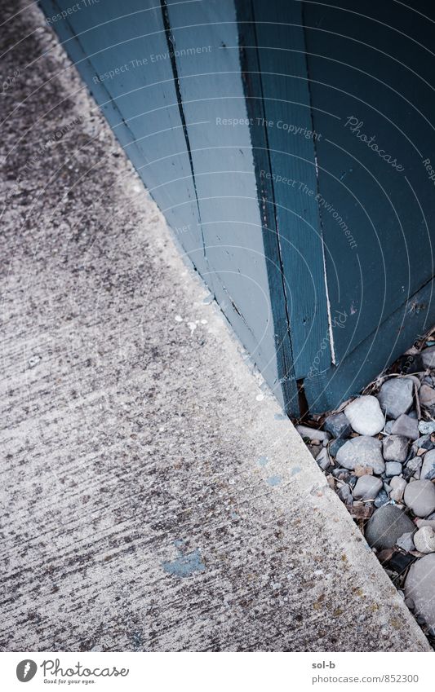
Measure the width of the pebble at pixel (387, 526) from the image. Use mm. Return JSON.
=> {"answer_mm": 51}
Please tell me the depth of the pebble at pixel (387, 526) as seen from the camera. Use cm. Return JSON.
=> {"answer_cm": 95.0}
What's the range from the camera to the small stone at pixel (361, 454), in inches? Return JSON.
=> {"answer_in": 39.8}
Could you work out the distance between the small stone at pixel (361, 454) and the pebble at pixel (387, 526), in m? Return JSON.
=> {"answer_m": 0.095}
